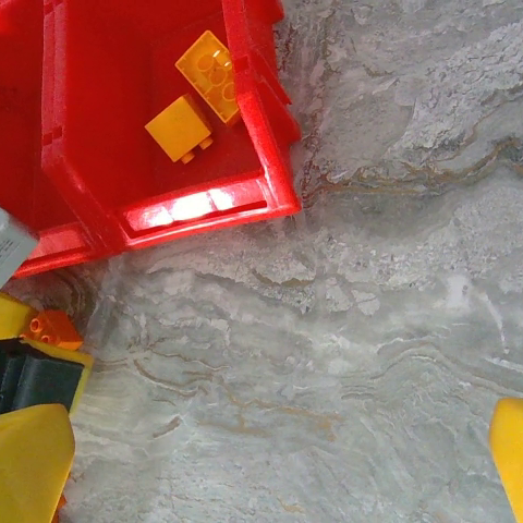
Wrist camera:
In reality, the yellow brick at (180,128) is 3.3 cm wide.
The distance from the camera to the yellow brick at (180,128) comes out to 26.8 cm.
